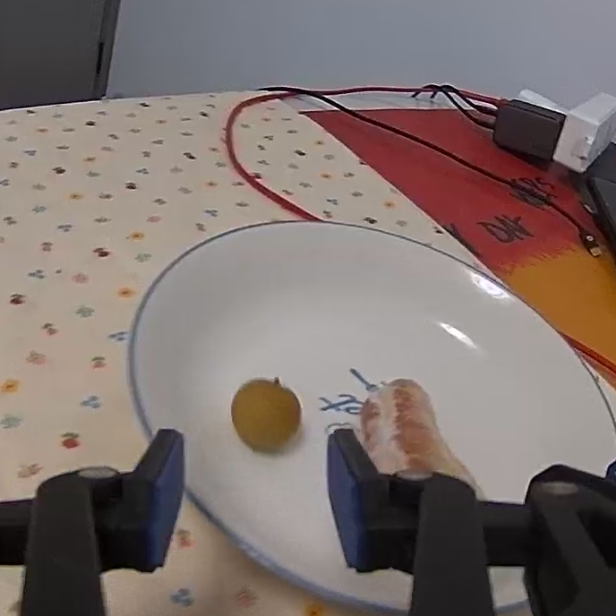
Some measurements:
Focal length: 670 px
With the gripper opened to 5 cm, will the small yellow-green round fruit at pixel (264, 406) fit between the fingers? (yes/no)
yes
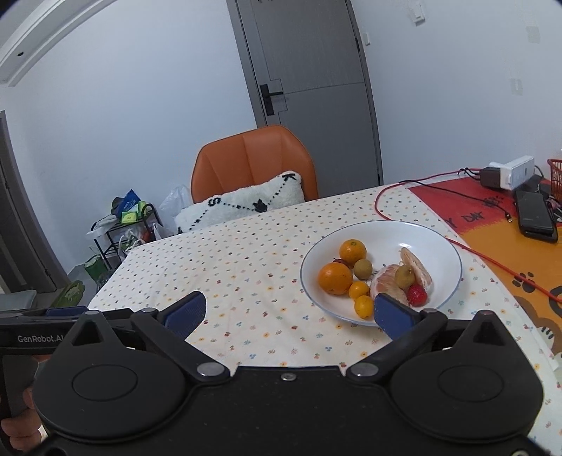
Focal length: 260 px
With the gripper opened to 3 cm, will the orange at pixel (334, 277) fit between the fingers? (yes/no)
no
